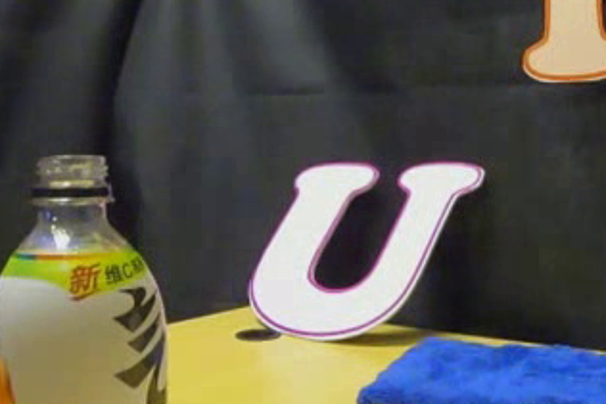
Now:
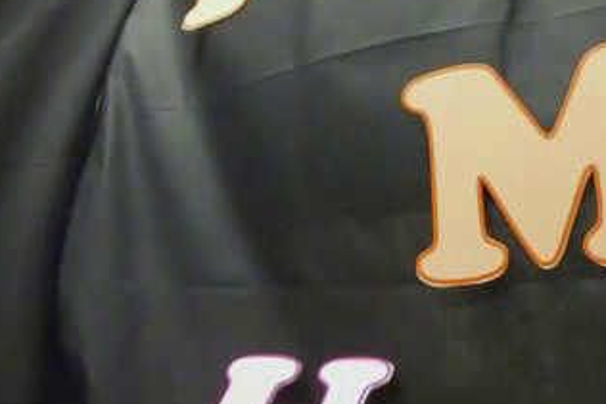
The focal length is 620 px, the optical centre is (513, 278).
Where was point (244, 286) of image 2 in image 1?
[321, 92]
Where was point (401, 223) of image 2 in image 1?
[505, 22]
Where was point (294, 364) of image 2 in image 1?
[372, 172]
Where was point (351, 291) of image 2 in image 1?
[444, 94]
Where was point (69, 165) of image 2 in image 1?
out of view
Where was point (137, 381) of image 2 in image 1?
[195, 199]
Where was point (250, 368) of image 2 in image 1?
[322, 177]
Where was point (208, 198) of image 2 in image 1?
[285, 8]
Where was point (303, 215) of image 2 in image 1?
[395, 19]
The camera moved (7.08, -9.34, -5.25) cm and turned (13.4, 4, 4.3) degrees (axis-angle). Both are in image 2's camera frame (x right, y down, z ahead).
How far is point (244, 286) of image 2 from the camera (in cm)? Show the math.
Same point in image 1: (321, 92)
Lens distortion: too large to triangulate
Depth by eye ≈ 90.7 cm
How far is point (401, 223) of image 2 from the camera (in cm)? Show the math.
Same point in image 1: (505, 22)
Lens distortion: too large to triangulate
Depth by eye ≈ 82.9 cm
